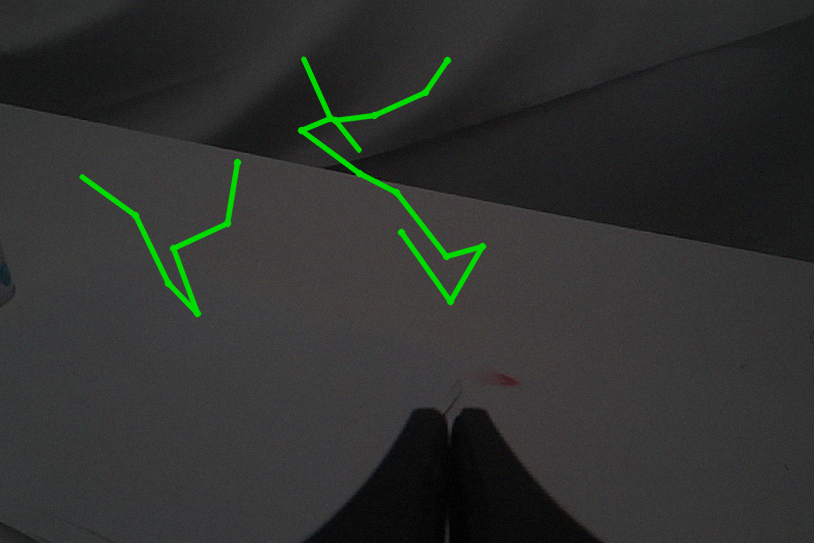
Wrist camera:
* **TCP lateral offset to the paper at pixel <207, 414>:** 146 millimetres left
